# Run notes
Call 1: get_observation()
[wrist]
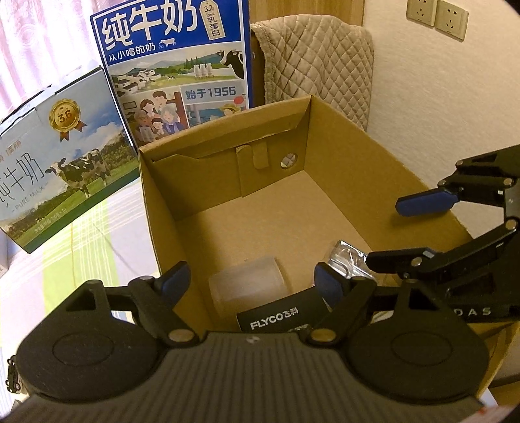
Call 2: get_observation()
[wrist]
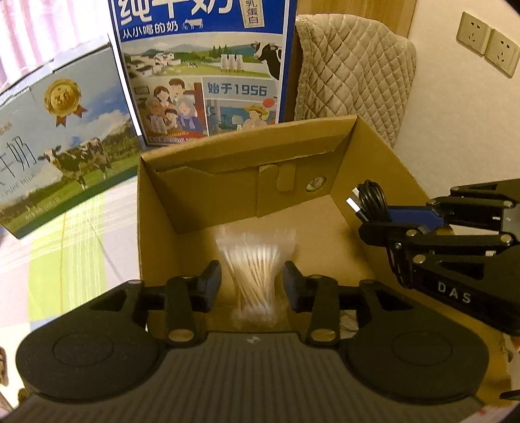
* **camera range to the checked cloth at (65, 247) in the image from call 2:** 26.0 cm
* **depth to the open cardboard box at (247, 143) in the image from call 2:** 19.9 cm
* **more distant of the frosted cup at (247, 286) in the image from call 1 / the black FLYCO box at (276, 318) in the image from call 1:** the frosted cup
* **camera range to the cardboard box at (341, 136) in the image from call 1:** 25.2 cm
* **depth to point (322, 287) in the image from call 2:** 9.1 cm
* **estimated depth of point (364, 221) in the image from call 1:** 27.4 cm
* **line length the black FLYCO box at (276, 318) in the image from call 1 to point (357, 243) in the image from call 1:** 15.2 cm
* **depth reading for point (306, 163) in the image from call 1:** 35.0 cm
